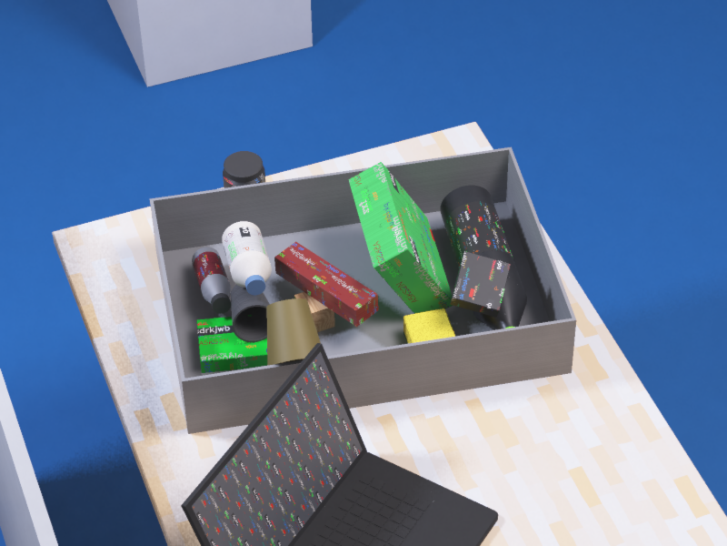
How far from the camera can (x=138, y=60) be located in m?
4.516

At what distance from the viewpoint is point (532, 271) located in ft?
10.441

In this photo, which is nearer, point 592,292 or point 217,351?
point 217,351

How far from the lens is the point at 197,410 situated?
2924mm

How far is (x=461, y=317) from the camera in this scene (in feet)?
10.223

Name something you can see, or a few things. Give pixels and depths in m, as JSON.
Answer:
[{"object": "bottle", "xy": [246, 257], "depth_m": 3.017}]

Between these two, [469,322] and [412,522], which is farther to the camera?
[469,322]

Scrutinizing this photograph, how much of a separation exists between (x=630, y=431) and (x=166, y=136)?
1748 mm

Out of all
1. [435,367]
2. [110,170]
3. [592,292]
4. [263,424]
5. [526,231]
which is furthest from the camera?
[110,170]

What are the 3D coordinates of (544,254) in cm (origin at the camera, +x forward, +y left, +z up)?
(307.1, -28.5, 2.9)

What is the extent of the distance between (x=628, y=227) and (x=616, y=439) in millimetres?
1278

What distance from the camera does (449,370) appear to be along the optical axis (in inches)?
117.02

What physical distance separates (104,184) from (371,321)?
1326mm

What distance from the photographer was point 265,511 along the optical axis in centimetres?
273.6

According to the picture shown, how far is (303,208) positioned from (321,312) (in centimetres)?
23.0

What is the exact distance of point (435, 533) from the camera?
9.202ft

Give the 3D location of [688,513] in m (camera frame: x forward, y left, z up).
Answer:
(2.839, -0.472, -0.349)

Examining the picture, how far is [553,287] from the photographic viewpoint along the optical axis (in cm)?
304.2
